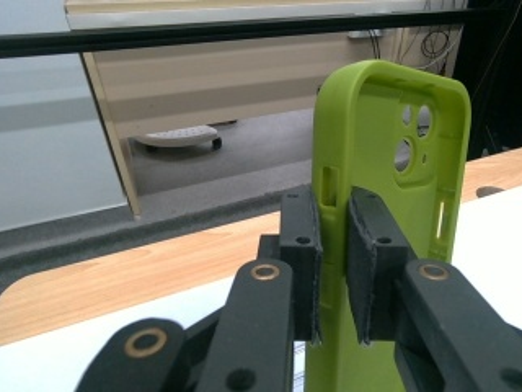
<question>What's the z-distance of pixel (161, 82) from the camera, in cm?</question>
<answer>122.5</answer>
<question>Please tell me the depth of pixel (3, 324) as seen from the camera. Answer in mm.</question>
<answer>314</answer>
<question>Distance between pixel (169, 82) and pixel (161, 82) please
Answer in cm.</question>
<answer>2.6</answer>
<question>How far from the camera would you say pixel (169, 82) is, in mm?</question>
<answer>1232</answer>
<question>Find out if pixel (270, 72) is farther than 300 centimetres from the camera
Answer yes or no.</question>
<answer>no</answer>
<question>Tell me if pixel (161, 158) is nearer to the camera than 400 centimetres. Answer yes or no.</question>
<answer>yes</answer>
